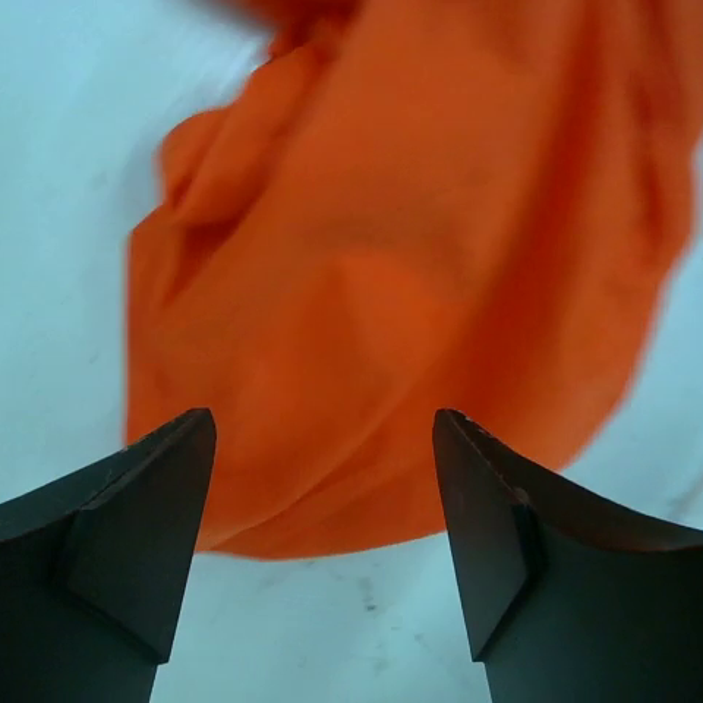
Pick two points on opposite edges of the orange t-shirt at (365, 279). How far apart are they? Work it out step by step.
Real size ≈ 24.4 cm
Edge pixels: (129, 279), (665, 279)
Apparent size = 665 − 129 = 536 px
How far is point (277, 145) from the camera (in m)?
0.23
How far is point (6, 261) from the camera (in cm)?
24.4
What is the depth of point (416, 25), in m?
0.22
